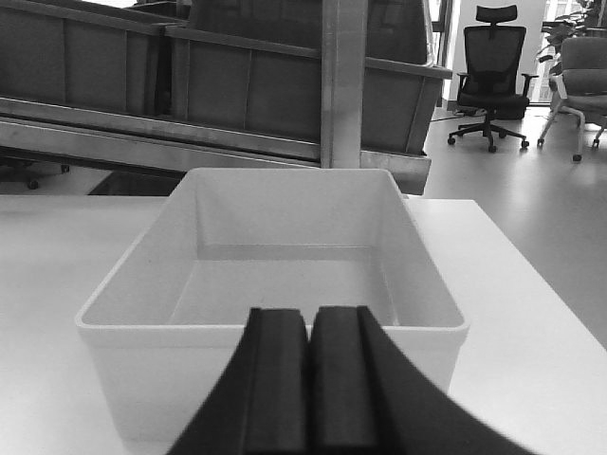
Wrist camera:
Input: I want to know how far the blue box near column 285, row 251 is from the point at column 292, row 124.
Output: 11 inches
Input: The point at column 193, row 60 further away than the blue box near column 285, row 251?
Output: yes
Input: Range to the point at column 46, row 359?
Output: 16 inches
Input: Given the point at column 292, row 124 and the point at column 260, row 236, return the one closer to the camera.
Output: the point at column 260, row 236
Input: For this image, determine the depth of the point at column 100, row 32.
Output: 28 inches
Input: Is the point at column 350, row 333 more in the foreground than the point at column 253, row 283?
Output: yes
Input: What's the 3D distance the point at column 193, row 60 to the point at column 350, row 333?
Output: 28 inches
